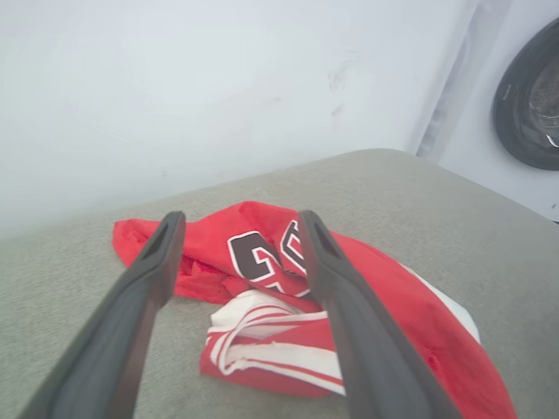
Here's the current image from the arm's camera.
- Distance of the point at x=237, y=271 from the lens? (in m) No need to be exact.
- About 0.24 m.
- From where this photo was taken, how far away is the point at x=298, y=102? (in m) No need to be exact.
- Roughly 0.68 m from the viewpoint.
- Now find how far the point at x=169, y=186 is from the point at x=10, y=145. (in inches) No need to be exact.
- It comes to 11 in.
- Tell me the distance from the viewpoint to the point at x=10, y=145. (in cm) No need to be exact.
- I'd say 38 cm.
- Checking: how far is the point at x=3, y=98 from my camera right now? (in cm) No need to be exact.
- Roughly 35 cm.
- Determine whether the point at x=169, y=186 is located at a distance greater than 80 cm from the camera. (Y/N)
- N
